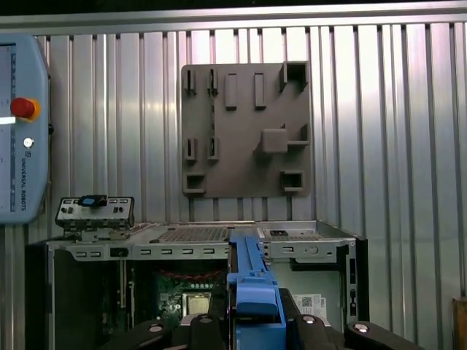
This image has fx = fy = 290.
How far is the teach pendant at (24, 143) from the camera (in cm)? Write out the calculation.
Physical size: about 29.1 cm
Endpoints: (24, 34), (24, 223)
Size in the image = 223 - 34 = 189 px
Depth = focal length * physical size / size in the image = 290 * 29.1 / 189 = 44.7 cm
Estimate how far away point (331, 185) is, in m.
0.47
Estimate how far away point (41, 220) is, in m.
0.47
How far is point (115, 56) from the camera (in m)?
0.48
